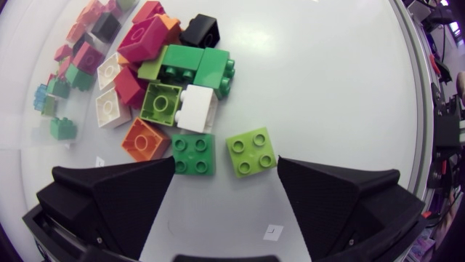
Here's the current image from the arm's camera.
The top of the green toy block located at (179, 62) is 0.032 m above the work surface.
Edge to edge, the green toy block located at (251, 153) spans 0.031 m.
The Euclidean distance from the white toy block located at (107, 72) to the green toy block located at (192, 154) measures 0.127 m.
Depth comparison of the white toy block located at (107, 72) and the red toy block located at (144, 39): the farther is the white toy block.
